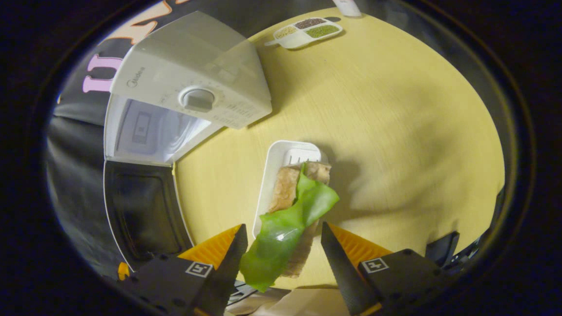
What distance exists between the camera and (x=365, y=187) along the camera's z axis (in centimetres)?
18.5

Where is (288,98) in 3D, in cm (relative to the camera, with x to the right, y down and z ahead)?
(1.4, -12.1, 26.1)

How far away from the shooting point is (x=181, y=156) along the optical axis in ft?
1.28

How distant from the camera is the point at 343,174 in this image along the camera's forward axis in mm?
203

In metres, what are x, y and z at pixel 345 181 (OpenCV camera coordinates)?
(0.088, 0.036, 0.200)

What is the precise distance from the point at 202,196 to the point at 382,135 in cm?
39.8

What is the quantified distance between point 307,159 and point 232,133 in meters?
0.18

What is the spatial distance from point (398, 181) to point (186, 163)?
494mm

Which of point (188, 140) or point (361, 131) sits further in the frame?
point (188, 140)

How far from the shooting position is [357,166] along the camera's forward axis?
0.20 m

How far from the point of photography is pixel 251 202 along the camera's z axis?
10.60 inches

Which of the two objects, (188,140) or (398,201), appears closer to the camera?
(398,201)

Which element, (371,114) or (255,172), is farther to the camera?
(255,172)

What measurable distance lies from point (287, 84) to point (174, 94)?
0.660ft

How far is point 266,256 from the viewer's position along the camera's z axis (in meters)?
0.10

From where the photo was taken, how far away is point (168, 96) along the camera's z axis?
139 millimetres

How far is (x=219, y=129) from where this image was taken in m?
0.34

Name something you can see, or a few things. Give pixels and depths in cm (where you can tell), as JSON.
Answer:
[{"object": "bench", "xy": [397, 131], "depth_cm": 17.0}, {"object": "microwave oven", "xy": [187, 87], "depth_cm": 13.8}, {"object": "white tray", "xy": [277, 154], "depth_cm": 22.6}, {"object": "food", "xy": [290, 209]}]
